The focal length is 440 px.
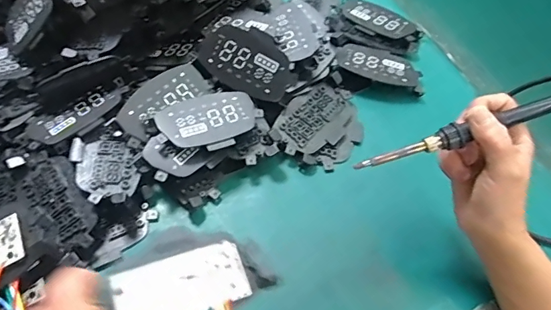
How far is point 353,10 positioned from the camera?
23.78 inches

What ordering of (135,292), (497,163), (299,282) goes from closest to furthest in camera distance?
(135,292), (497,163), (299,282)

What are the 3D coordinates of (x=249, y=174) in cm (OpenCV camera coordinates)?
(-2.9, 2.0, 47.5)

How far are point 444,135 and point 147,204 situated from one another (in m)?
0.288

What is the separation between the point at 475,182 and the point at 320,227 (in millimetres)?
147

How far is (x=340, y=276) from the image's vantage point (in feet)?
1.331

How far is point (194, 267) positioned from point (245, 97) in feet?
0.727

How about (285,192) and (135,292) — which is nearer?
(135,292)

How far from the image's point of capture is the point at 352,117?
51.2cm

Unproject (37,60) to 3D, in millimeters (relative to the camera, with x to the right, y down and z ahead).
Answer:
(-281, -111, 507)

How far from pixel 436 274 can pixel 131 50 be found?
0.415m

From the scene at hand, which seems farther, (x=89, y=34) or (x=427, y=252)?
(x=89, y=34)

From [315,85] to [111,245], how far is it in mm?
283

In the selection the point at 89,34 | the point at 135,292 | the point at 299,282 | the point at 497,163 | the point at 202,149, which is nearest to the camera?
the point at 135,292

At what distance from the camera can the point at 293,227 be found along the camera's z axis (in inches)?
16.94

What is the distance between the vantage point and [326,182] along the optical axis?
47.0cm

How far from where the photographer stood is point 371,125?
1.687 feet

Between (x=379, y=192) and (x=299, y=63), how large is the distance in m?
0.172

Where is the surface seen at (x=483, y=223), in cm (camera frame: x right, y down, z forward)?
(16.9, 5.6, 36.1)

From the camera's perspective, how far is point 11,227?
322mm

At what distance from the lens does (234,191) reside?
0.462m

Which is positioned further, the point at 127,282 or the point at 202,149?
the point at 202,149

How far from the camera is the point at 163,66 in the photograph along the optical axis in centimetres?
50.4
